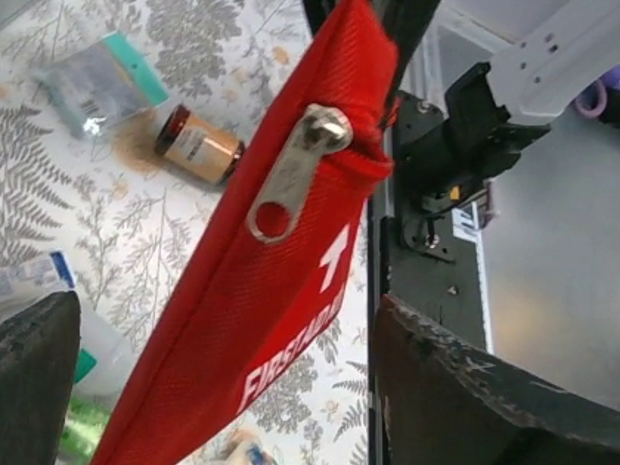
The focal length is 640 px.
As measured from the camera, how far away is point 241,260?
0.123 meters

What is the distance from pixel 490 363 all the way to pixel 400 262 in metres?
0.533

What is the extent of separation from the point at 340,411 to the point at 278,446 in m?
0.068

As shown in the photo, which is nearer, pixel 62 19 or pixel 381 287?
pixel 62 19

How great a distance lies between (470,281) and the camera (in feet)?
2.223

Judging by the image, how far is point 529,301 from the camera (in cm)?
72.4

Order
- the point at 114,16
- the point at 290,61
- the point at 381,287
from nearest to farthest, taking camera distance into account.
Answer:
1. the point at 114,16
2. the point at 381,287
3. the point at 290,61

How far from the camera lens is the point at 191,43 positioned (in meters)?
0.600

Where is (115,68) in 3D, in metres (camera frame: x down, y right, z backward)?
(-0.141, -0.168, -0.529)

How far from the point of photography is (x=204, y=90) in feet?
1.923

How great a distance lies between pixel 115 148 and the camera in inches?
19.96

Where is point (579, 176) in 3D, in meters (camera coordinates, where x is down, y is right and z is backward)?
(-0.075, 0.353, -0.890)

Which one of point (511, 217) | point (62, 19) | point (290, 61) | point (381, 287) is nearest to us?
point (62, 19)

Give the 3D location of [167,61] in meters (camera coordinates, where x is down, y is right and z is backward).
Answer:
(-0.159, -0.133, -0.576)

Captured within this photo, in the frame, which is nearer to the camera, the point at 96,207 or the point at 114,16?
the point at 96,207

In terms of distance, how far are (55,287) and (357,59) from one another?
360 mm

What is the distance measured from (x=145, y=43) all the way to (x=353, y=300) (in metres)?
0.303

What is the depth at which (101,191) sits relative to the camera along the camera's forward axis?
0.484 meters

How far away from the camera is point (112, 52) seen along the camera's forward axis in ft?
1.759

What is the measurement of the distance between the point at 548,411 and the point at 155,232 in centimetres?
44.2

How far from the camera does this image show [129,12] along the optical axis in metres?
0.572

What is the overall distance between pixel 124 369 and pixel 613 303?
635 millimetres

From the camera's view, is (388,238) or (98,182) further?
(388,238)
